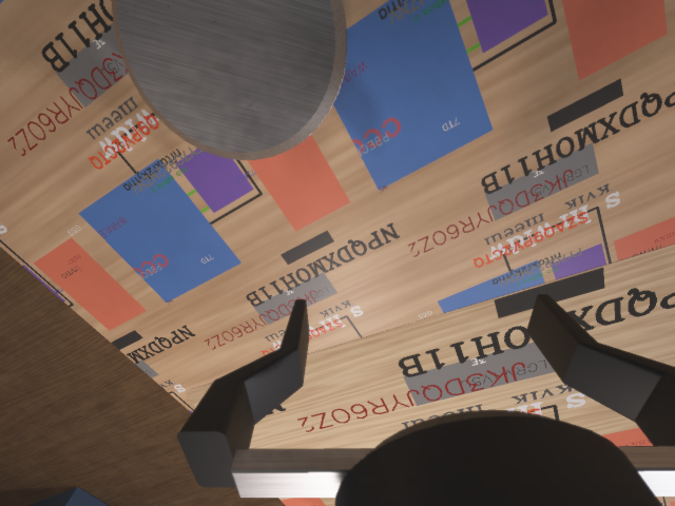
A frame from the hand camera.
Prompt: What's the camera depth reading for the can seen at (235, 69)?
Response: Estimated at 12.2 cm.

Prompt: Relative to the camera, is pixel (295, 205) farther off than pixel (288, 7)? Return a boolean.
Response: True

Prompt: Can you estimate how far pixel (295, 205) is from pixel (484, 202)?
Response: They're about 10.3 cm apart.

